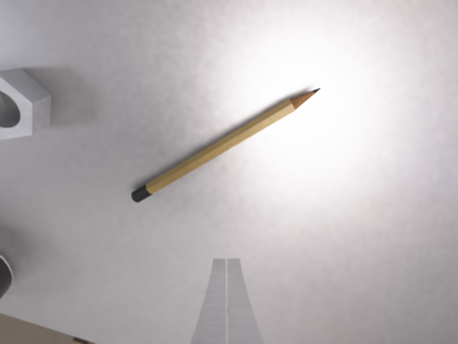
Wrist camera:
Prompt: The pencil - up or down from the gripper axis in the wrist image?
Response: Up.

Prompt: Is the gripper to the left of the nut in the image?
Response: No.

Prompt: In the gripper's camera frame: up or down to point at the nut?
Response: Up.

Prompt: In this picture, pixel 326,89 is left of the gripper or right?
Response: Right.

